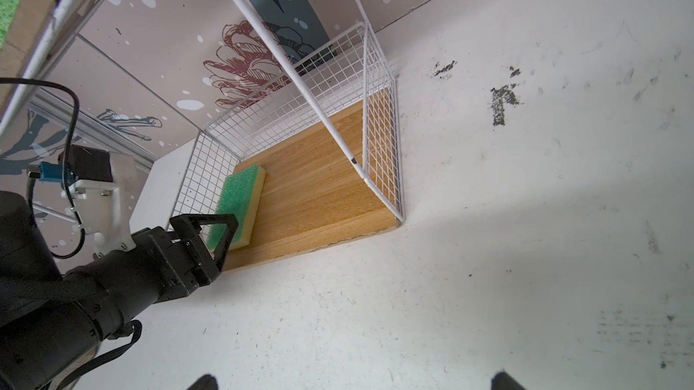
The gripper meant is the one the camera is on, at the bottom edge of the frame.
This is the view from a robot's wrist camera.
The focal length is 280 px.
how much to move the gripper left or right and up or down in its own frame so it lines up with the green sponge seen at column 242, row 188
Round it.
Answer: Left 15 cm, down 4 cm.
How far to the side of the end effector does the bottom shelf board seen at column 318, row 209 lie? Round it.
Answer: Left 4 cm.
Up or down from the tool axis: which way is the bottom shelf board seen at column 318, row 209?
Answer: Down.
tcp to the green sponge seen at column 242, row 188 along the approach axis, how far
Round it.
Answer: 31 cm.
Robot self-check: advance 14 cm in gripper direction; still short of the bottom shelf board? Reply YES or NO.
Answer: YES.
